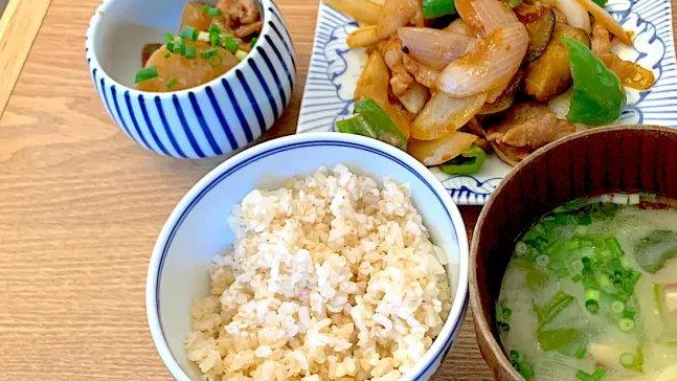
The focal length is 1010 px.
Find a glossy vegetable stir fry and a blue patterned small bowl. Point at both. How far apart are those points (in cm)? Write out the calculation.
Glossy vegetable stir fry: at (482, 54), depth ≈ 43.9 cm
Blue patterned small bowl: at (216, 233), depth ≈ 40.0 cm
Difference in the image plane ≈ 13.2 cm
Depth difference = 43.9 − 40.0 = 3.9 cm
Total distance = √(difference in the image plane² + depth difference²) = √(13.2² + 3.9²) = 13.8 cm
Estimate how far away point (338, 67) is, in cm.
47.4
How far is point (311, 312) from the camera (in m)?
0.374
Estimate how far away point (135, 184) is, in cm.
46.4
